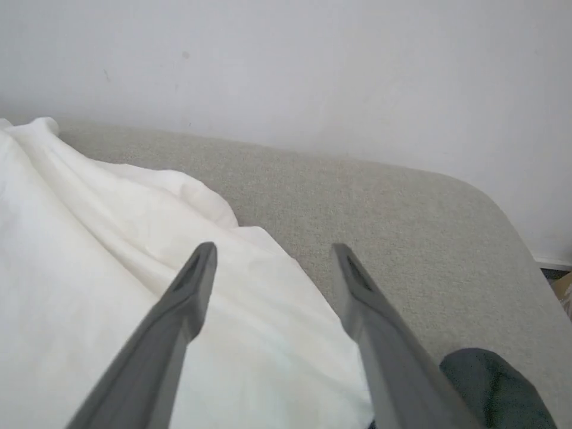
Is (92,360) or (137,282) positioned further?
(137,282)

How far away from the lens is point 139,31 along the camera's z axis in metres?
0.381

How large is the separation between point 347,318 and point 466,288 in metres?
0.232

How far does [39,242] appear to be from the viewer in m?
0.201

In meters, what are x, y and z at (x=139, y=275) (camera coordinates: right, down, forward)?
(-0.104, 0.043, 0.204)

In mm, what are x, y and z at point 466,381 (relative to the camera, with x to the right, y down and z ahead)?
(113, 105, 185)

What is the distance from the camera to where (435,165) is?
0.535 meters

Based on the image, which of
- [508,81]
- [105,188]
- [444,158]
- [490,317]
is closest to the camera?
[105,188]

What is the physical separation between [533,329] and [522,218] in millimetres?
478

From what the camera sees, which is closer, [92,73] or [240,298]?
[240,298]

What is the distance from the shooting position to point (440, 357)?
0.216 meters

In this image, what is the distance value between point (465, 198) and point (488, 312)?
0.170 meters

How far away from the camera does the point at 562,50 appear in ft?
1.236

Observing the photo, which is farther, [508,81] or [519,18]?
[508,81]

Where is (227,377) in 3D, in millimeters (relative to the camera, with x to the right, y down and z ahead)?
(-35, 97, 173)

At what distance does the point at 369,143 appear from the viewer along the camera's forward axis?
1.652 feet

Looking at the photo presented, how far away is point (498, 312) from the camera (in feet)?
0.853

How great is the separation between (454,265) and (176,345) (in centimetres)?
28.5

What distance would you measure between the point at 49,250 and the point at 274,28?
354 mm

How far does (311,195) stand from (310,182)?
2.6 centimetres

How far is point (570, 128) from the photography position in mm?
465

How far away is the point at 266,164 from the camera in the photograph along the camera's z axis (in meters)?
0.343

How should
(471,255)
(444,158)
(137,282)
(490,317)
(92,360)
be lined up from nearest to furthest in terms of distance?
(92,360)
(137,282)
(490,317)
(471,255)
(444,158)
